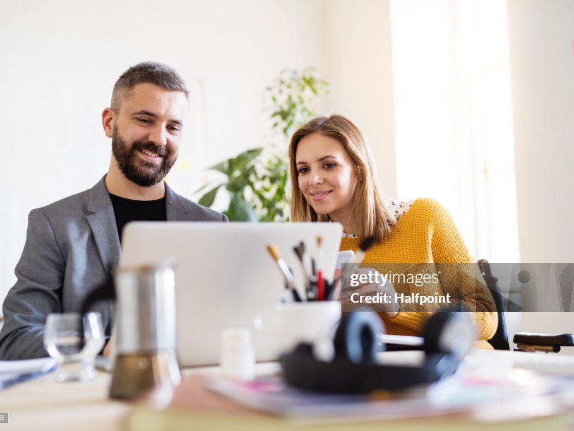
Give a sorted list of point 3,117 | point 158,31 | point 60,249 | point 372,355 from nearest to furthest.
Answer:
point 372,355 → point 60,249 → point 3,117 → point 158,31

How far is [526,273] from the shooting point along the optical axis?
324 centimetres

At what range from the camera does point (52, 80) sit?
3.38 m

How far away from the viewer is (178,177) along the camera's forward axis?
151 inches

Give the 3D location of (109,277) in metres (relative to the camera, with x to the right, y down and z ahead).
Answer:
(-0.25, 0.09, 0.85)

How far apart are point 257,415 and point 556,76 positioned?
305 cm

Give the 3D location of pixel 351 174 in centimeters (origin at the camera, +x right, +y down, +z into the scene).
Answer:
(23, -15, 220)

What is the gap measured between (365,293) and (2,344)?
35.3 inches

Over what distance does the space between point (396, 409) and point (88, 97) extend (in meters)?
3.30

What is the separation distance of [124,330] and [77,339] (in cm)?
23

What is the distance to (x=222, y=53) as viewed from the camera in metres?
4.13

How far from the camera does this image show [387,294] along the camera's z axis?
1.73 meters

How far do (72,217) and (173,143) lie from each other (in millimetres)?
382

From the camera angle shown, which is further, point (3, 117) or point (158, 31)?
point (158, 31)

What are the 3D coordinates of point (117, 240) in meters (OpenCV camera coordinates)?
(-0.48, 0.07, 1.73)

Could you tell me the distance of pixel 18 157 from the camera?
10.6 feet

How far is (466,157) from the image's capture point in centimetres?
405

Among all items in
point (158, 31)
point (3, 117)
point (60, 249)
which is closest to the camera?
point (60, 249)

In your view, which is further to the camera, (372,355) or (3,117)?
(3,117)

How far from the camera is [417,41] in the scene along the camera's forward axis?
4107 mm

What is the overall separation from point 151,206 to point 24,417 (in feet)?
4.09

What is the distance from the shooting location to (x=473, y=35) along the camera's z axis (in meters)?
4.00

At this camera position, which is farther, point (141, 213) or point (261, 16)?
point (261, 16)
